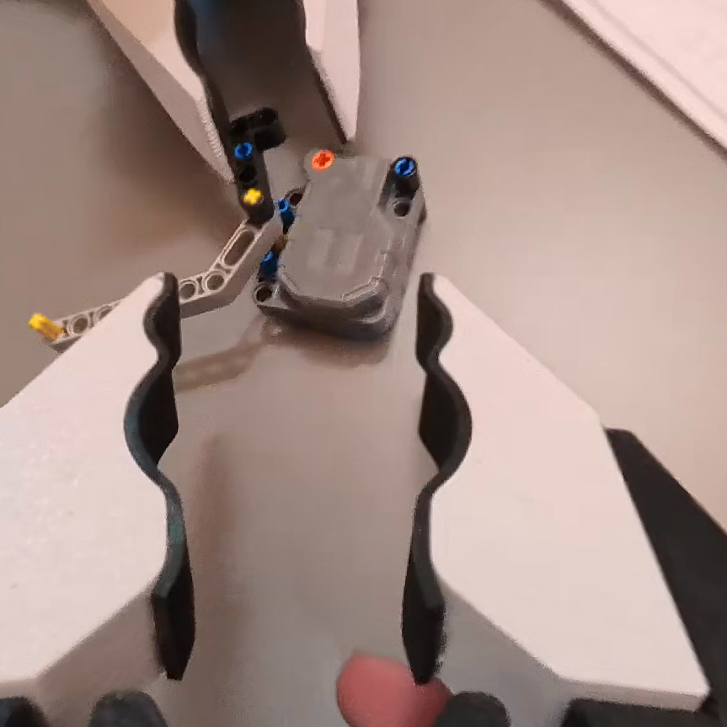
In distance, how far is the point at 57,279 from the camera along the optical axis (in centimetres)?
22.6

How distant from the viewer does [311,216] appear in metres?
0.19

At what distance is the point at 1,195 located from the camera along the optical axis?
0.25 metres

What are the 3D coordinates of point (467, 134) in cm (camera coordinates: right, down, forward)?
(3.1, -7.3, 21.4)

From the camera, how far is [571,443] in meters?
0.09

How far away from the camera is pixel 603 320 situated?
185 millimetres

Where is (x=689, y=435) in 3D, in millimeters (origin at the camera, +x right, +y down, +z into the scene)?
(76, 16, 171)

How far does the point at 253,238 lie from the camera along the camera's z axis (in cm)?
18.2

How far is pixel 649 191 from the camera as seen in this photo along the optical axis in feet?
0.64

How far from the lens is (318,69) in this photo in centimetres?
17.7

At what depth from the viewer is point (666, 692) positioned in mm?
66
